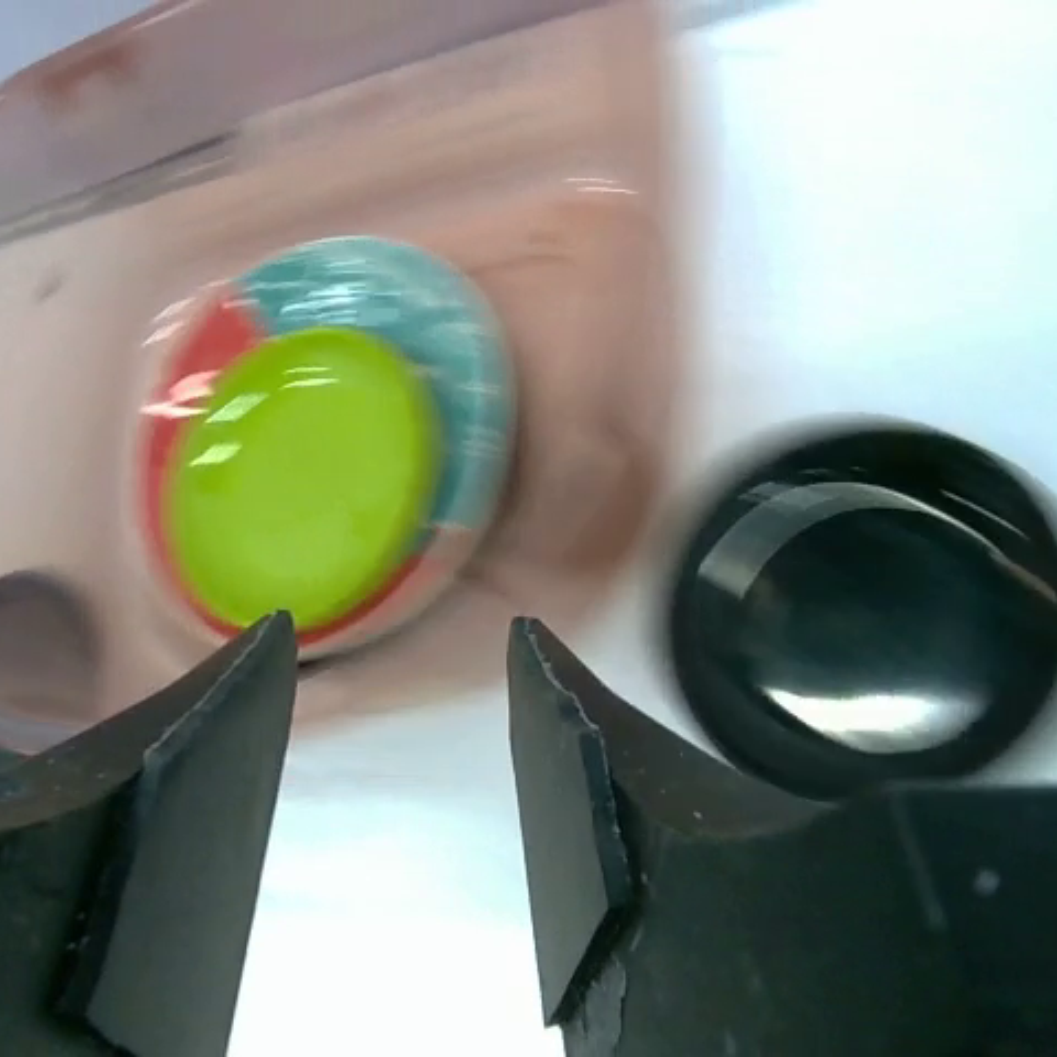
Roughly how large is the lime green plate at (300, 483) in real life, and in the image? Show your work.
Real span ≈ 14.7 cm
Edges: (222, 620), (382, 341)
Span in the image = √((382 - 222)² + (620 - 341)²) = 322 px
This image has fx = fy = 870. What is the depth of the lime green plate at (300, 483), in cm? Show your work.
Distance = focal length × real span / span in the image = 870 × 14.7 / 322 = 39.7 cm
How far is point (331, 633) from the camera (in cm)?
38.0
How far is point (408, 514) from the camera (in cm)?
36.6
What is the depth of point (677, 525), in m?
0.378
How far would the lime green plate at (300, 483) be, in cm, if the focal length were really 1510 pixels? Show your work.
Distance = focal length × real span / span in the image = 1510 × 14.7 / 322 = 68.9 cm
